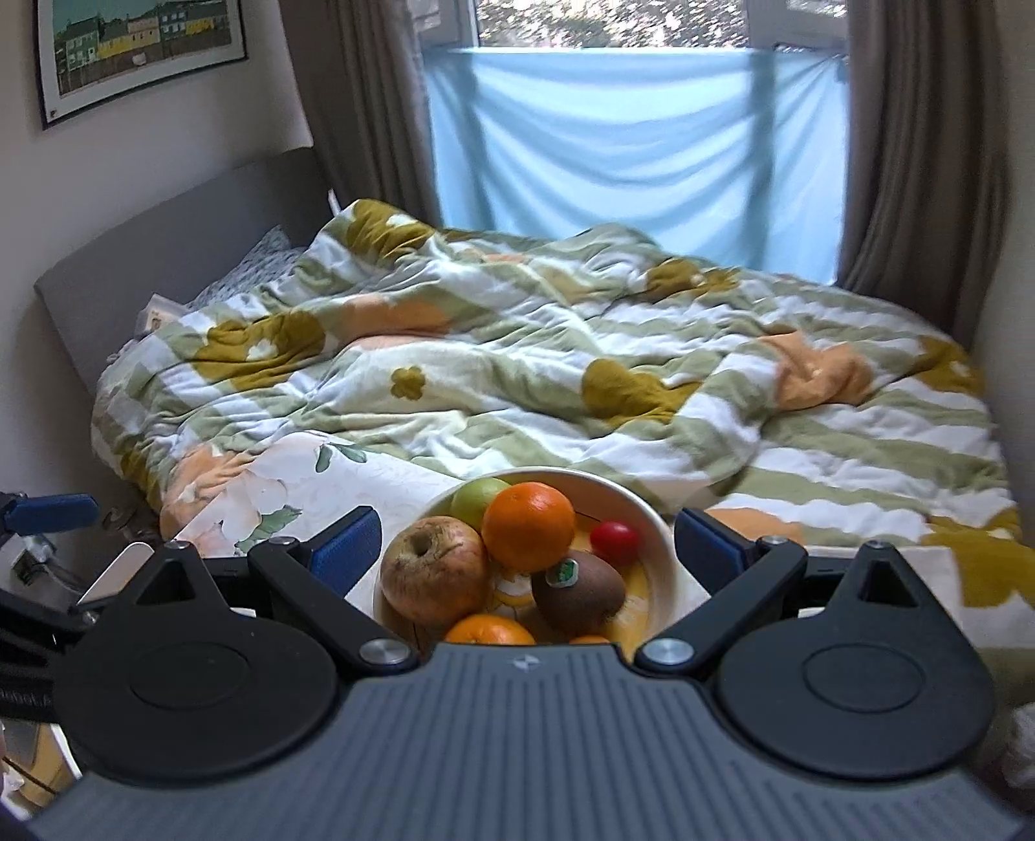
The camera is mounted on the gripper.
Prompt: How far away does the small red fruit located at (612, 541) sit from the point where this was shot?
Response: about 12.1 inches

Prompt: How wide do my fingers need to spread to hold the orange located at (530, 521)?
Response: about 2.1 inches

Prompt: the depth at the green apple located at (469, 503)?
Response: about 12.5 inches

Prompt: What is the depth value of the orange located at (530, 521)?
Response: about 10.6 inches

